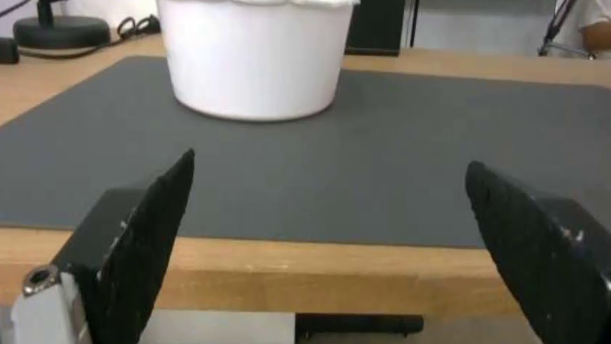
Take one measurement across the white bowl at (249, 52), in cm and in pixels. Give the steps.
Real span ≈ 18.6 cm
Endpoints: (166, 49), (342, 56)
Span in pixels = sqrt((342 - 166)^2 + (56 - 49)^2) = 176 px
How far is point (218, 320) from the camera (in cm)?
111.4
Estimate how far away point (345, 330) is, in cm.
127.1
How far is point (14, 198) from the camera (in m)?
0.239
